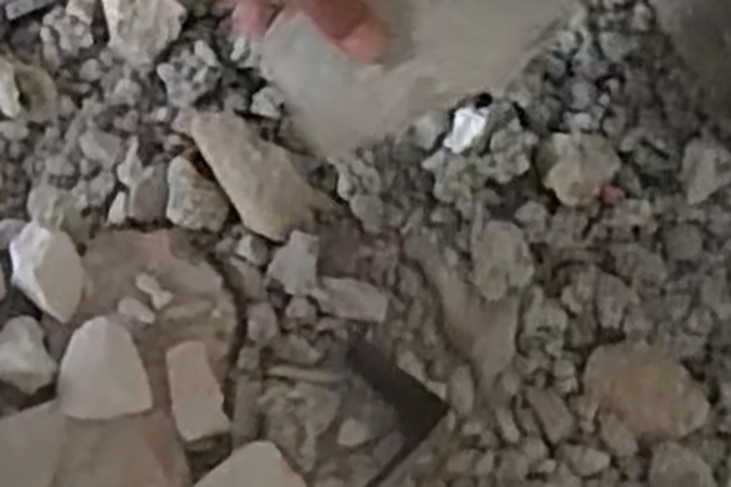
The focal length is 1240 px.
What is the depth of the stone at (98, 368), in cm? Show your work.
Edge pixels: (104, 315), (104, 421)
Actual span ≈ 5.5 cm
Apparent span = 421 - 315 = 106 px
Depth = focal length · actual span / apparent span = 1240 · 5.5 / 106 = 64.3 cm
